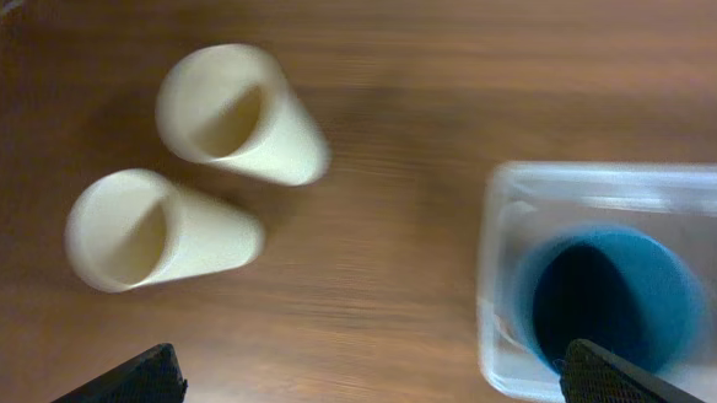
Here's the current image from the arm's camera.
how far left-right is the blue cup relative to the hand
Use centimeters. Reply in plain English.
With respect to the gripper tips, the lateral displacement of the blue cup is 17.2 centimetres to the right.

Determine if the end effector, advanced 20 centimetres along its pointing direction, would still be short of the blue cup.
No

